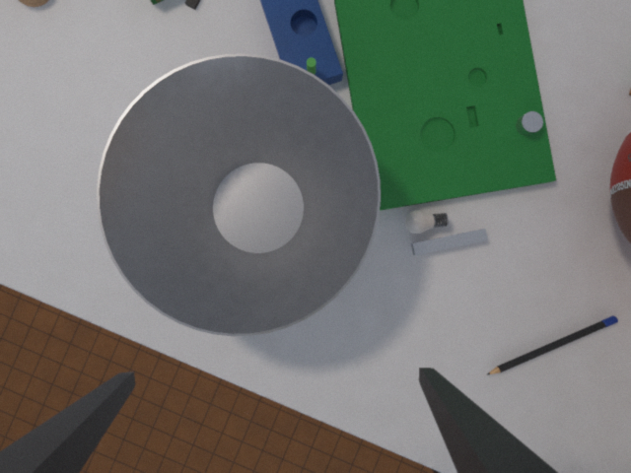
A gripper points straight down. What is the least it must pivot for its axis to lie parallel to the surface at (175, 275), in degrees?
29
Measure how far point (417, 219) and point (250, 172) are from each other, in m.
0.170
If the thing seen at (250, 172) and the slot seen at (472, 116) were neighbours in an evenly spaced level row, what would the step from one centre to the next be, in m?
0.230
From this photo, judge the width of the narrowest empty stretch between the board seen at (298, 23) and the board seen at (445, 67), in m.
0.006
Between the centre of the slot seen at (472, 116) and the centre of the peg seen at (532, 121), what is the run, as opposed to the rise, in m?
0.053
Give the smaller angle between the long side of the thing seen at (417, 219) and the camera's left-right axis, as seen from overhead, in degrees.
5
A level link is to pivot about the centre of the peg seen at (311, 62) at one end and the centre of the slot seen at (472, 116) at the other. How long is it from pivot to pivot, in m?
0.165
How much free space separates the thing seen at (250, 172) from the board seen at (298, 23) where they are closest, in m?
0.054
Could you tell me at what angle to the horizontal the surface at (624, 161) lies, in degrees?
82
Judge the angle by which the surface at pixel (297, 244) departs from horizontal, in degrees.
60
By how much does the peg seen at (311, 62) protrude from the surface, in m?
0.019
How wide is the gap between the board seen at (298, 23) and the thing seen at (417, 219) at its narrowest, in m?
0.150
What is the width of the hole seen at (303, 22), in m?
0.026
